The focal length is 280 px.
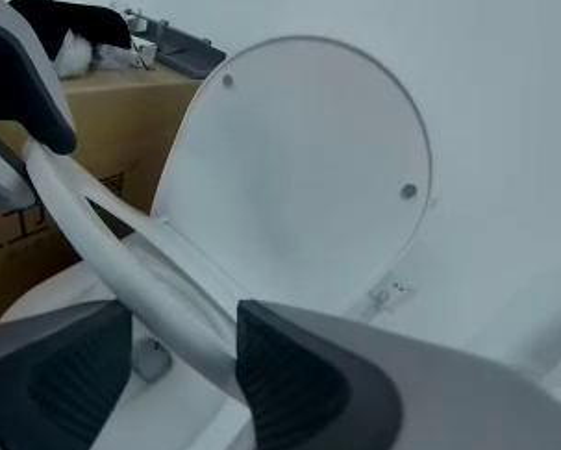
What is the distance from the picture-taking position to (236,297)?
0.479m

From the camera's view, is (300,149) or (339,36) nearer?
(300,149)

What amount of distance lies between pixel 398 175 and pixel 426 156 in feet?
0.125

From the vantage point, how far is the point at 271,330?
0.097 m

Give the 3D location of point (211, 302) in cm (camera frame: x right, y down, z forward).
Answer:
(-10.9, 13.3, 46.4)

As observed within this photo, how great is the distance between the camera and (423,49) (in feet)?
1.465

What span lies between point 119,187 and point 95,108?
21.4 centimetres

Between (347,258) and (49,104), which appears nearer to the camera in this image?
(49,104)

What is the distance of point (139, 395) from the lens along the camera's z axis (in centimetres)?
48.0

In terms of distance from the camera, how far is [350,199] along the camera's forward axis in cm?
37.0

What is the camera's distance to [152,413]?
1.493 ft

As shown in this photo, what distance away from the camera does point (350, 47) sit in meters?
0.300

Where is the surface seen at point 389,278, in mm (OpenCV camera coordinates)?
(243, 121, 653)

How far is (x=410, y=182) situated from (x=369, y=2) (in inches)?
14.11

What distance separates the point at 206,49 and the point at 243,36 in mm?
98

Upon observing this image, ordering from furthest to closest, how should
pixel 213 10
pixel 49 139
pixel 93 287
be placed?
pixel 213 10 > pixel 93 287 > pixel 49 139

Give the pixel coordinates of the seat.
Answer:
(137, 258)

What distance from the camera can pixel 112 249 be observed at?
0.094 metres
